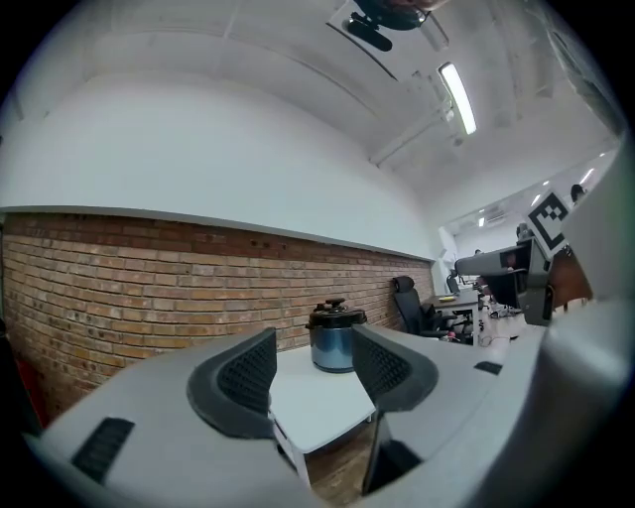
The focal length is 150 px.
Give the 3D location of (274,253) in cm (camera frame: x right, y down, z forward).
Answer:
(-24.5, 0.7, 90.1)

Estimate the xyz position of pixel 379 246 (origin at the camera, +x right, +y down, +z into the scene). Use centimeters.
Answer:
(61.3, -5.4, 135.1)

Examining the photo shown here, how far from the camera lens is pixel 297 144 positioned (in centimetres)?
107.6

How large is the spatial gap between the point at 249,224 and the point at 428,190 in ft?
13.28

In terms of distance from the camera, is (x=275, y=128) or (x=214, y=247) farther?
(x=275, y=128)

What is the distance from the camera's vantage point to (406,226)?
1.94 meters

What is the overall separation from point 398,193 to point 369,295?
70.36 inches

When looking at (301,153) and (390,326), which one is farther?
(390,326)

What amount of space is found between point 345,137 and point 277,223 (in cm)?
175.0

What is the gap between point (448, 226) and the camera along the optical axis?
2888mm

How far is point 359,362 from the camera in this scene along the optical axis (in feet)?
0.26

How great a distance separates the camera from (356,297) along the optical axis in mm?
1191

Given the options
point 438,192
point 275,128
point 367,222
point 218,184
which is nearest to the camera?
point 218,184

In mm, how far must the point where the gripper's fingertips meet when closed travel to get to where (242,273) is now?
764

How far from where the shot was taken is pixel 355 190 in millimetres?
1370

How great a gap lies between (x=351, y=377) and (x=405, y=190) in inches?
120.60

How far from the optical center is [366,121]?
162.2 cm

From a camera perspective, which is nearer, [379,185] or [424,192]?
[379,185]

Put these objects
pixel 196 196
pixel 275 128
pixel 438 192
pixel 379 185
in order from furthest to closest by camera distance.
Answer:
pixel 438 192
pixel 379 185
pixel 275 128
pixel 196 196

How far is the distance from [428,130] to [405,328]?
251.9cm

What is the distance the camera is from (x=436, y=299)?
6.903 feet

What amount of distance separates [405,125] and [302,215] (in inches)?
89.56

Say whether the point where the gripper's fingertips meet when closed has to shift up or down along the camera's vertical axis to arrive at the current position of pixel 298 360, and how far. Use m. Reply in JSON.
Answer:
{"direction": "down", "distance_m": 0.452}

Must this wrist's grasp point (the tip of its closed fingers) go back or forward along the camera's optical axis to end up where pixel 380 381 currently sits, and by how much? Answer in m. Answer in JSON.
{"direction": "back", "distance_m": 0.050}

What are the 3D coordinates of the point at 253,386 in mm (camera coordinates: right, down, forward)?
(-34, 75, 64)

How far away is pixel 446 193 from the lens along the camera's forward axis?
104.55 inches

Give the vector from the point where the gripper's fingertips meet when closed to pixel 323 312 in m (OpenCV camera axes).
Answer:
(0.031, 0.193, 0.483)
